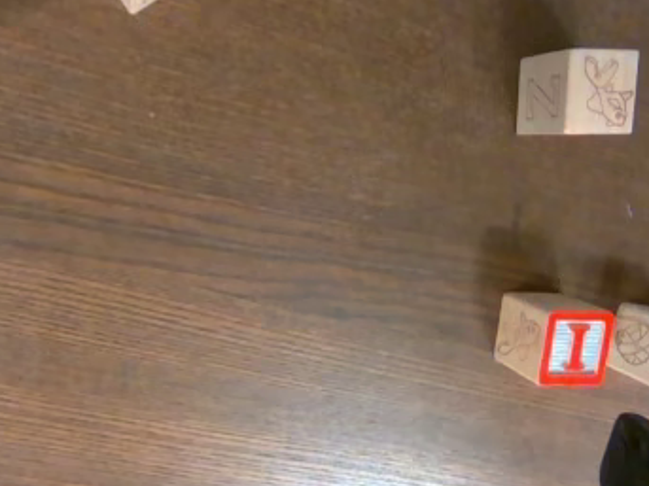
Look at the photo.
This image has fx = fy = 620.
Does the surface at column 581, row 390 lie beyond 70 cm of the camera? No.
